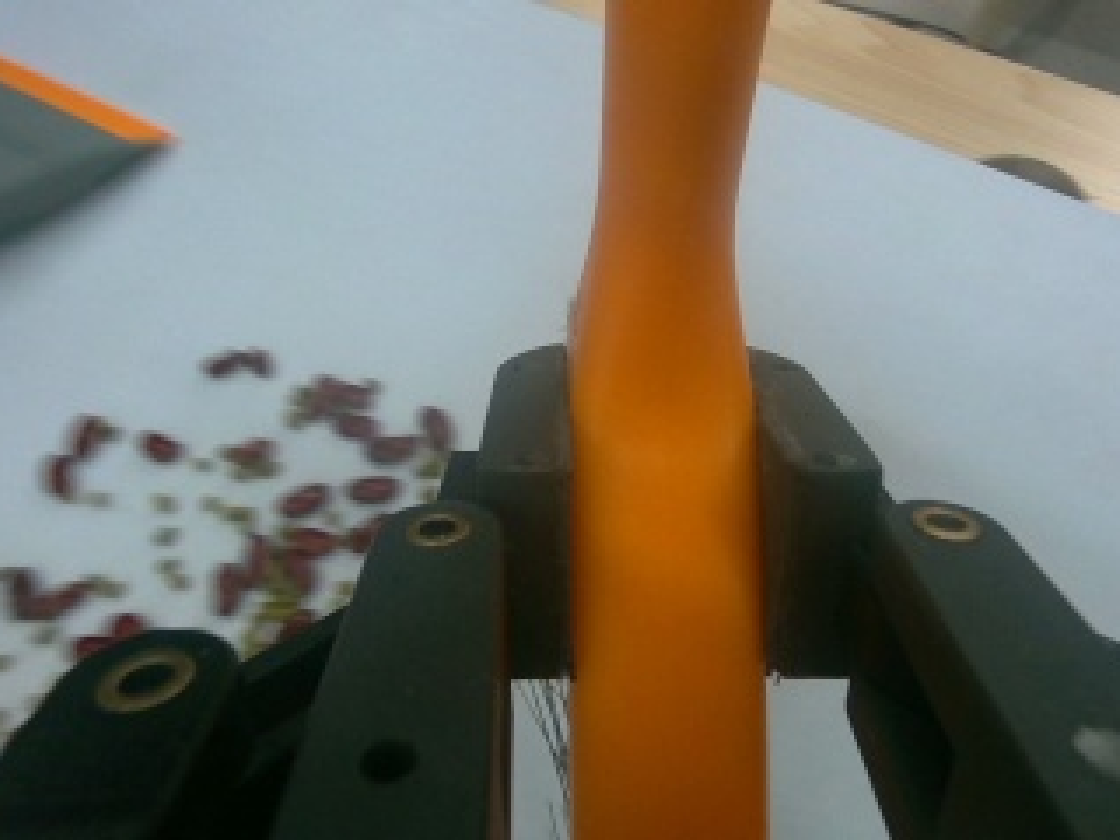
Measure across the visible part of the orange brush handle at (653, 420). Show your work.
Real size: about 2.0 cm
Edges: (575, 420), (754, 420)
Apparent size = 754 - 575 = 179 px
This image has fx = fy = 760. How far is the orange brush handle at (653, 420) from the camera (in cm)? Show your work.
Depth = focal length * real size / apparent size = 760 * 2.0 / 179 = 8.5 cm
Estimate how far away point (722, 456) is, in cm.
8.2
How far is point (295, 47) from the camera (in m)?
0.358
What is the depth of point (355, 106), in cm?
33.3
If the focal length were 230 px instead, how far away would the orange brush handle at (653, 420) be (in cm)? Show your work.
Depth = focal length * real size / apparent size = 230 * 2.0 / 179 = 2.6 cm
